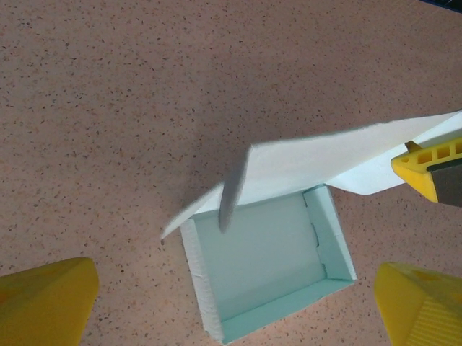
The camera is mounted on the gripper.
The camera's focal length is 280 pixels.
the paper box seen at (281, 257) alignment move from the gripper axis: right 5.0 cm / down 14.3 cm
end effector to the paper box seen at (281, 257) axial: 15.8 cm
